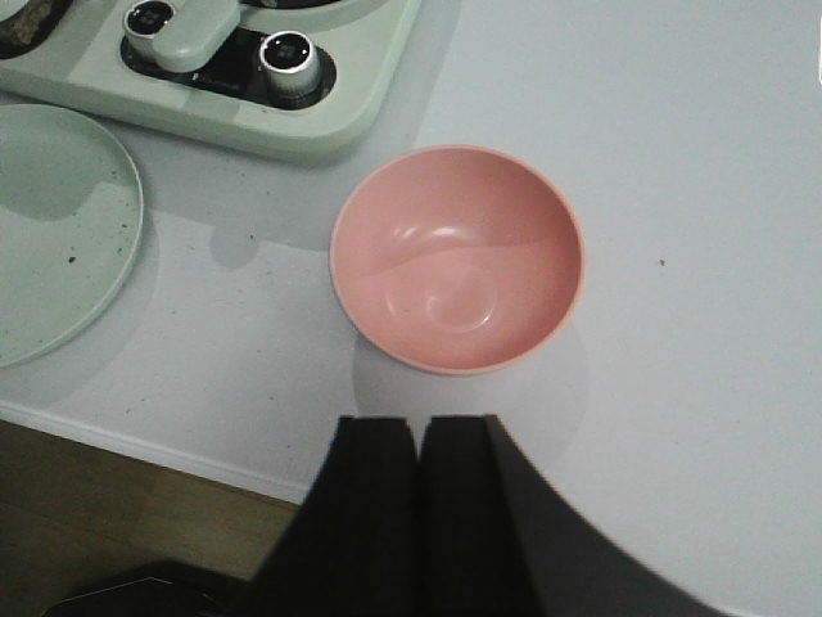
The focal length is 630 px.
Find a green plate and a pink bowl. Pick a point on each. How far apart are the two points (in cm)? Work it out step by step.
Green plate: pixel (69, 180), depth ≈ 41.4 cm
Pink bowl: pixel (457, 260), depth ≈ 38.8 cm
Gap across the image ≈ 25.5 cm
Depth gap = 41.4 - 38.8 = 2.6 cm
Total distance = √(gap across the image² + depth gap²) = √(25.5² + 2.6²) = 25.6 cm
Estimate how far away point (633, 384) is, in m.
0.367
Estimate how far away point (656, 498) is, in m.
0.344
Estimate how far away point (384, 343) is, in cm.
33.8
